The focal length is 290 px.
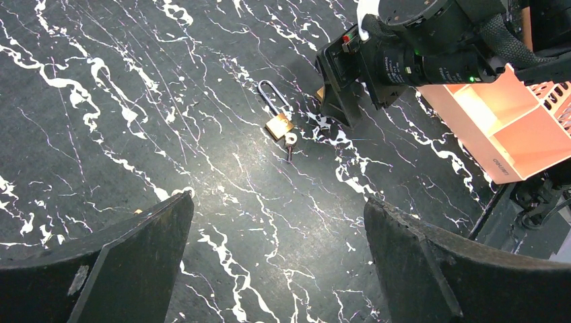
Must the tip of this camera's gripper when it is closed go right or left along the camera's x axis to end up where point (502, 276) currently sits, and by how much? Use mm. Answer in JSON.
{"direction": "right", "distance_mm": 45}

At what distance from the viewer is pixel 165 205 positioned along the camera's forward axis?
0.120 m

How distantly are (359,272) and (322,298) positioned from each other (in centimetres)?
6.0

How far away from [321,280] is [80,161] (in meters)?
0.320

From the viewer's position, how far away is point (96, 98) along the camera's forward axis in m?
0.348

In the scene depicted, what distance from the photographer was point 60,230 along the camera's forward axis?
310 millimetres

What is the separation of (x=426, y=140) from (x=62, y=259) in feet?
1.567

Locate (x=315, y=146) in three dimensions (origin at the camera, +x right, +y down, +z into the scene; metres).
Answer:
(0.049, -0.025, 0.403)

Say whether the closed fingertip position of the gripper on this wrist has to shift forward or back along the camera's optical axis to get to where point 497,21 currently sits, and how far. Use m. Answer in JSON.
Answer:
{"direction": "forward", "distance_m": 0.049}

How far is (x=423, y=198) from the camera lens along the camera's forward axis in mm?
426

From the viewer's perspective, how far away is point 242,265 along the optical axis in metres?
0.346

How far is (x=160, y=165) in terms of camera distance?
1.143 ft

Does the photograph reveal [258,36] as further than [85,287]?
Yes

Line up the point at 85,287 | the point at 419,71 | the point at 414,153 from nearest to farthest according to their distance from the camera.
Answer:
the point at 85,287, the point at 419,71, the point at 414,153

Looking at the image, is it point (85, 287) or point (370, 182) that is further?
point (370, 182)

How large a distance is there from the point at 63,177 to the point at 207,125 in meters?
0.171

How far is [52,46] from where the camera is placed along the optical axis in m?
0.349

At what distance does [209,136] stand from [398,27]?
0.246 metres

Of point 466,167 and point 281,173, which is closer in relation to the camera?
point 281,173

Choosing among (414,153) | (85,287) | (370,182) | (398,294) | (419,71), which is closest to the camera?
(85,287)

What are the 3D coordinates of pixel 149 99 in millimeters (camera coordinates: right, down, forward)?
(-163, -81, 363)

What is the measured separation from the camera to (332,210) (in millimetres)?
389

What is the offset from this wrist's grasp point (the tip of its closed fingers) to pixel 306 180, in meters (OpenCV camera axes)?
(0.038, 0.003, 0.240)

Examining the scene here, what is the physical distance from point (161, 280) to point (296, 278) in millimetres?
272

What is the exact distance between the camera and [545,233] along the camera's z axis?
46.4 cm

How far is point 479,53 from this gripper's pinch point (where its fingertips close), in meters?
0.205

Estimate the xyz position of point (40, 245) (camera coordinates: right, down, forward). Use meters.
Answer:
(-0.252, 0.086, 0.303)
